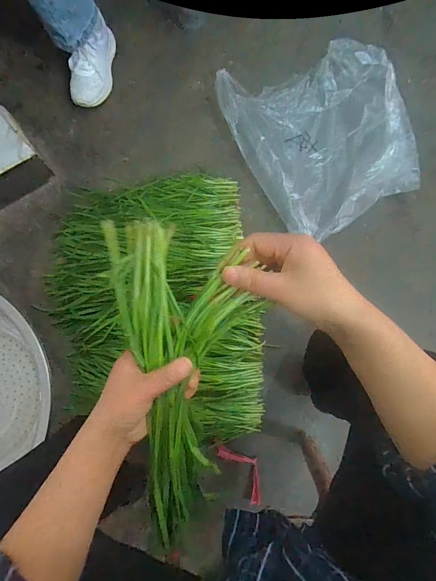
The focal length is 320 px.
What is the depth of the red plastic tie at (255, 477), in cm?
74.0
